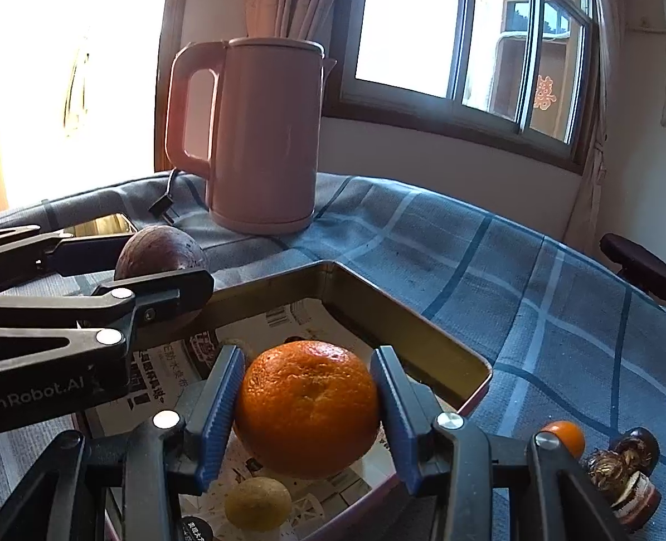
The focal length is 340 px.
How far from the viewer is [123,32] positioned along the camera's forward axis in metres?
0.73

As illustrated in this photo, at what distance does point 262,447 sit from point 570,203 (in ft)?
7.98

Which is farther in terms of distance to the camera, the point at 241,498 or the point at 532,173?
the point at 532,173

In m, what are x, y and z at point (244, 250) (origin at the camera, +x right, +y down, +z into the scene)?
(-0.090, -0.021, 0.343)

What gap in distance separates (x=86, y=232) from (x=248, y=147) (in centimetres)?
21.2

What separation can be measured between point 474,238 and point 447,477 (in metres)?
0.35

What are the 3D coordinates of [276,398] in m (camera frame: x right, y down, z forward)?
(-0.015, 0.036, 0.090)

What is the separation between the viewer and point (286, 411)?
87 mm

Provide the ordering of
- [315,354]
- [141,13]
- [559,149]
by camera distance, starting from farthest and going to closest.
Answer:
[559,149]
[141,13]
[315,354]

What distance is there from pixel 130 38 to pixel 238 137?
877mm

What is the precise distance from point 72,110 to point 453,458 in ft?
4.19

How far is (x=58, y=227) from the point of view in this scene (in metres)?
0.31

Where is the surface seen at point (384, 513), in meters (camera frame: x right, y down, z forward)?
(0.028, 0.119, 0.136)

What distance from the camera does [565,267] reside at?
326mm

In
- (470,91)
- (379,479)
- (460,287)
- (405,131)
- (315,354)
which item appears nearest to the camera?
(315,354)

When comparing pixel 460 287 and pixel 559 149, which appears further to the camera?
pixel 559 149

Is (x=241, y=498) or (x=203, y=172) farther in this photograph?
(x=203, y=172)

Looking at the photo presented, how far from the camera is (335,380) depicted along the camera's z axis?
94 millimetres

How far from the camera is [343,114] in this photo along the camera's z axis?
42.97 inches

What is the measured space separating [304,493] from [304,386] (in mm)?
90

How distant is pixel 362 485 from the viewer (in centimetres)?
14.9

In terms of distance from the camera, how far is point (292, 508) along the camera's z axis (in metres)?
0.13

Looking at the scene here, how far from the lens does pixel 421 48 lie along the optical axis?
115.1 centimetres
